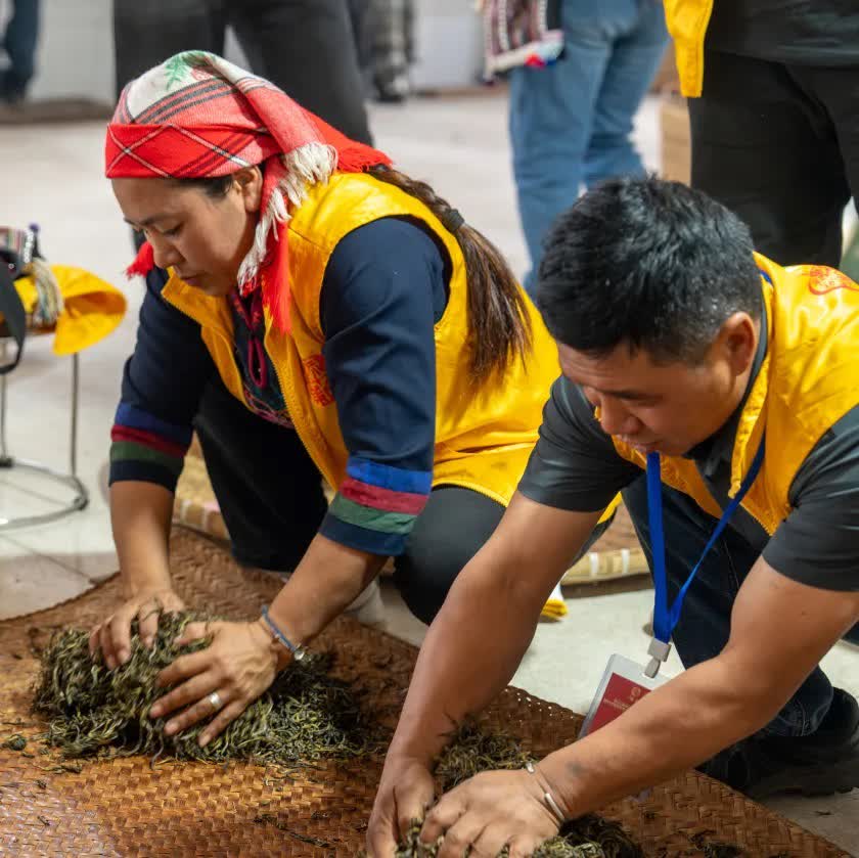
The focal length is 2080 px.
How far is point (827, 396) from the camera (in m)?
1.782
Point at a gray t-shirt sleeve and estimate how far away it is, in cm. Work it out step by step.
Location: (574, 456)
Edges: (558, 378), (585, 511)
Size in pixels = sqrt((585 - 558)^2 + (511 - 378)^2) = 136 px
True size ≈ 12.7 cm
Depth = focal length * true size / size in pixels = 2080 * 12.7 / 136 = 194.2 cm
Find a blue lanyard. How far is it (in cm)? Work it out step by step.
Location: (658, 545)
Edges: (653, 635), (762, 441)
Size in pixels = sqrt((762 - 653)^2 + (635 - 441)^2) = 223 px
True size ≈ 21.1 cm
Depth = focal length * true size / size in pixels = 2080 * 21.1 / 223 = 196.8 cm
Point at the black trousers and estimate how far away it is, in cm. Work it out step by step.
Location: (300, 504)
Edges: (205, 455), (465, 562)
Size in pixels = sqrt((465 - 205)^2 + (562 - 455)^2) = 281 px
True size ≈ 34.6 cm
Depth = focal length * true size / size in pixels = 2080 * 34.6 / 281 = 256.1 cm
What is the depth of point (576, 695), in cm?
242.3
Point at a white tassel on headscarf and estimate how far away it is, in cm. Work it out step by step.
Location: (287, 199)
Edges: (238, 282), (322, 143)
Size in pixels = sqrt((322 - 238)^2 + (282 - 143)^2) = 162 px
True size ≈ 16.9 cm
Depth = focal length * true size / size in pixels = 2080 * 16.9 / 162 = 217.0 cm
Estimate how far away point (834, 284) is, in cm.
186.2
